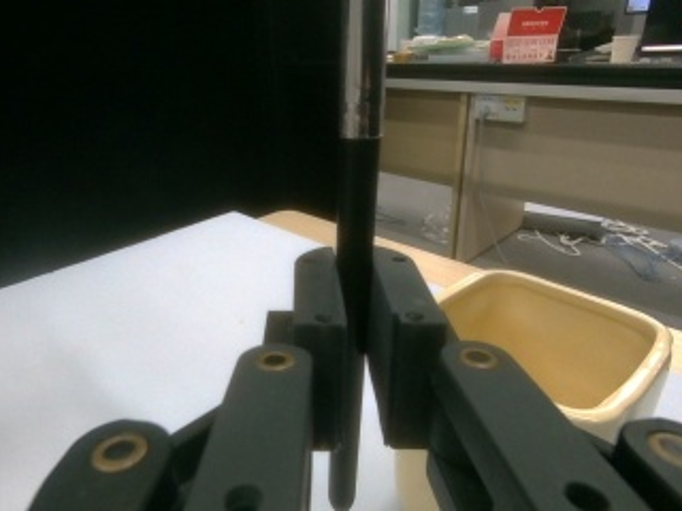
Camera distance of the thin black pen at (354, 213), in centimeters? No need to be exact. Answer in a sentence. In camera coordinates, the thin black pen at (354, 213) has a depth of 8 centimetres.
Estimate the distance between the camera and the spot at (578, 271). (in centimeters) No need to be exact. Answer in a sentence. Measured from the camera, the spot at (578, 271) is 175 centimetres away.
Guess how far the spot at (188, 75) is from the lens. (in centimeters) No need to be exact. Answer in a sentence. The distance between the lens and the spot at (188, 75) is 104 centimetres.
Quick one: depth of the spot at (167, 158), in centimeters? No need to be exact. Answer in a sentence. The estimated depth of the spot at (167, 158) from the camera is 103 centimetres.
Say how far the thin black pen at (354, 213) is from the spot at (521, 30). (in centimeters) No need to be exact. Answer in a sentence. Taking depth into account, the thin black pen at (354, 213) and the spot at (521, 30) are 179 centimetres apart.
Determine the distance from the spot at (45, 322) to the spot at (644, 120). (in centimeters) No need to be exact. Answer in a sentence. From the spot at (45, 322) to the spot at (644, 120) it is 144 centimetres.
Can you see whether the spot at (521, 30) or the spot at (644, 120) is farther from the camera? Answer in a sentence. Comparing how far the spot at (521, 30) and the spot at (644, 120) are from the camera, the farther is the spot at (521, 30).
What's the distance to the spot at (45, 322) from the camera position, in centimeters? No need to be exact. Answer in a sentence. The camera sees the spot at (45, 322) at a depth of 39 centimetres.
